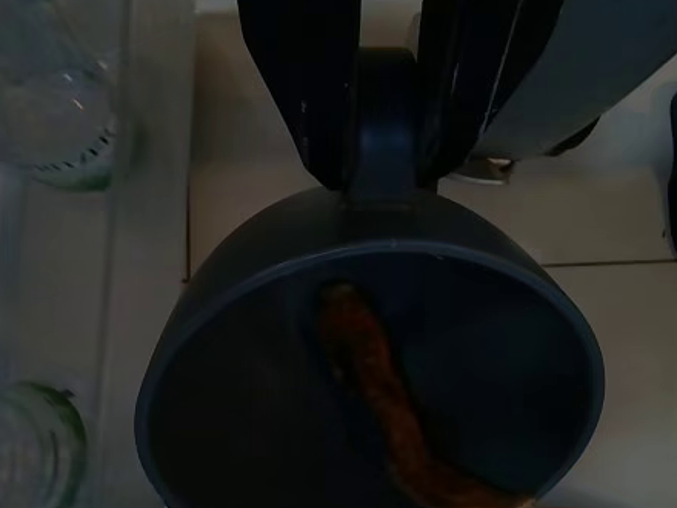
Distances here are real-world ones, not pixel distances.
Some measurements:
Q1. Can you estimate how far point (351, 307) is from point (640, 26)?
A1. about 9.7 cm

Q2. Give the range difference of point (393, 382) relative to point (485, 251).
A2. about 6.4 cm

Q3. How far apart, point to point, are point (328, 359) and point (642, 34)?
A3. about 11.7 cm

Q4. Give the depth of point (319, 396) relative to the camera.
A4. about 18.6 cm

Q5. Judging by depth only, is point (642, 34) nearer to the viewer than point (328, 359)? Write 1 for yes and 0 for no.
A5. 1

Q6. Find the depth of point (640, 26).
A6. about 13.3 cm

Q7. i need the depth for point (351, 307)
A7. about 17.1 cm

